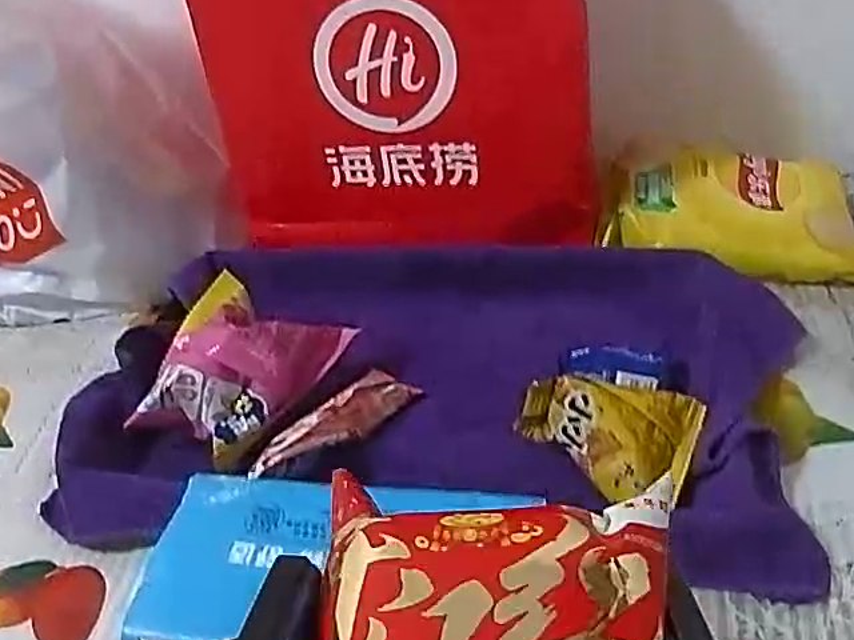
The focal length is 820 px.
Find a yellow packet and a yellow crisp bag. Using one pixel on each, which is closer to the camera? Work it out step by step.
Yellow packet: pixel (626, 435), depth ~ 35.4 cm
Yellow crisp bag: pixel (774, 219), depth ~ 49.0 cm
Compare the depths: 35.4 < 49.0
Closer: yellow packet
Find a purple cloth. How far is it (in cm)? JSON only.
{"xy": [470, 322], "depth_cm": 49.1}
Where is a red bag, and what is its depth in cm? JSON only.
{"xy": [388, 8], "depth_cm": 41.3}
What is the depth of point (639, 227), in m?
0.492
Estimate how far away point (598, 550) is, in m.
0.105
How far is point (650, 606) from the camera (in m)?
0.099
